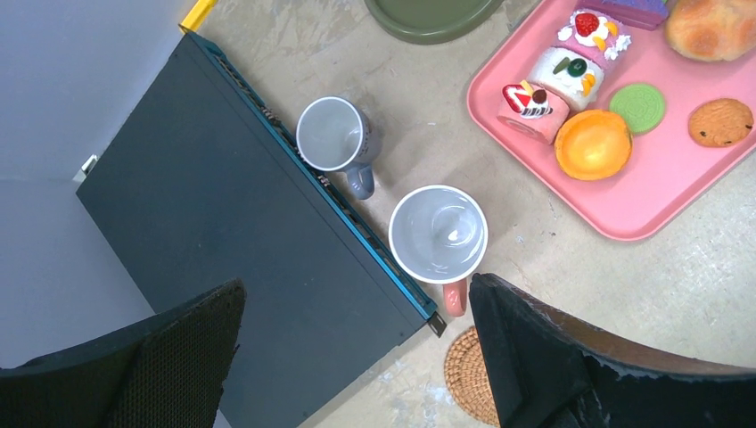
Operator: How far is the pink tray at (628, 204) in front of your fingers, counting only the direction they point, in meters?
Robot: 0.166
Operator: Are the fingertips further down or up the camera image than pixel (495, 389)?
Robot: up
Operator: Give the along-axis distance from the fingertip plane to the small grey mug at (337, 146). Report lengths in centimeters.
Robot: 21.4
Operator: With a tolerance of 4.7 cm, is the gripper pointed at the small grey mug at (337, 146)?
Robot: no
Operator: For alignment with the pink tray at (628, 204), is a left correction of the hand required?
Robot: no
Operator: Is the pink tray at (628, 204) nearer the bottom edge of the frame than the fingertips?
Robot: no
